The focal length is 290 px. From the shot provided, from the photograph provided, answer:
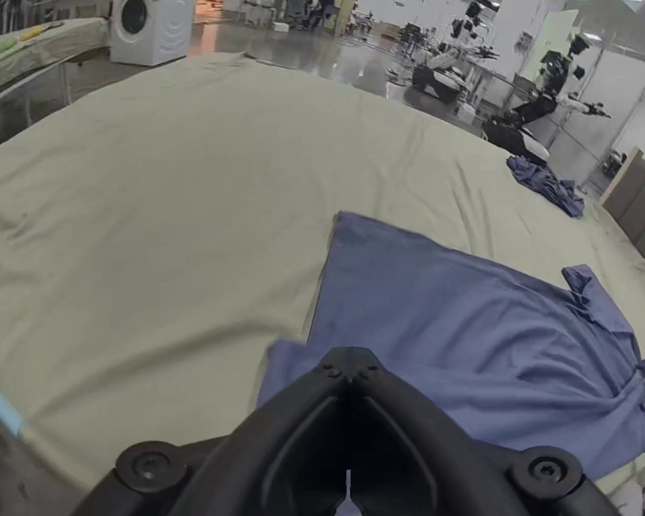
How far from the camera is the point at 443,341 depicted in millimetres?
281

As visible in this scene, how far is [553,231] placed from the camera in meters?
0.556

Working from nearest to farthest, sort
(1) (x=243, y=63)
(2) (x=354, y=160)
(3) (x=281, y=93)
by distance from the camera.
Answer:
(2) (x=354, y=160) < (3) (x=281, y=93) < (1) (x=243, y=63)

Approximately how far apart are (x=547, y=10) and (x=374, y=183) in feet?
22.079

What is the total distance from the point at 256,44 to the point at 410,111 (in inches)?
150.85

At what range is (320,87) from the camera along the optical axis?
799mm

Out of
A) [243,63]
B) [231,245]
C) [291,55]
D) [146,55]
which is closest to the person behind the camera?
[231,245]

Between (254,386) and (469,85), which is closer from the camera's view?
(254,386)

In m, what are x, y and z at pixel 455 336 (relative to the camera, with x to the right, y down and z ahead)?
(0.142, 0.089, 0.286)

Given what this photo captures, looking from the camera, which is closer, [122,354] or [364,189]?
[122,354]

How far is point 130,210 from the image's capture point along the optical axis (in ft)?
0.969

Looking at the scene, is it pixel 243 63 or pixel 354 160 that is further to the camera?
pixel 243 63

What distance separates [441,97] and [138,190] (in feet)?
13.689

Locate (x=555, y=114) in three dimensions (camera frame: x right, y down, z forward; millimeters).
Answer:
(2981, -1795, 2542)

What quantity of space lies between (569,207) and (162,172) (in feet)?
3.500

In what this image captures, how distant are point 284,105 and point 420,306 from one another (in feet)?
1.830

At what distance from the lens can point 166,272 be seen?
0.259m

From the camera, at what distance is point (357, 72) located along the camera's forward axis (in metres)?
3.363

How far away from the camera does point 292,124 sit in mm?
548

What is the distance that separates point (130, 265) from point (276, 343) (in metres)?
0.164

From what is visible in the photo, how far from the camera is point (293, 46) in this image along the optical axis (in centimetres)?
377.4

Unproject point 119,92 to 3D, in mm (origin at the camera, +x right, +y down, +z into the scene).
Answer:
(-501, -372, 503)

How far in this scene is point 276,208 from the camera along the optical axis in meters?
0.361
